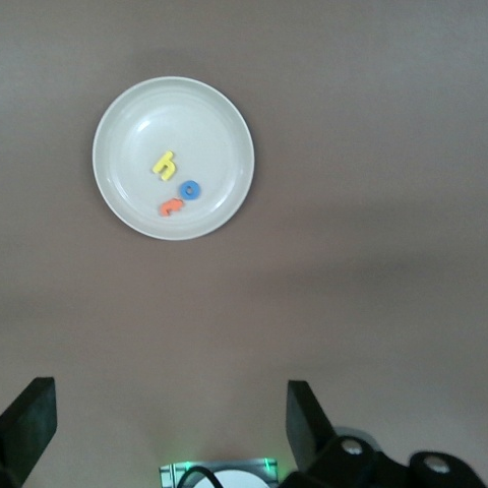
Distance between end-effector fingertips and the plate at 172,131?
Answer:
Approx. 38.7 centimetres.
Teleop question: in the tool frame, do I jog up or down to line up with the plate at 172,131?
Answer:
Up.
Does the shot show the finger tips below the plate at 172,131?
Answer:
Yes.
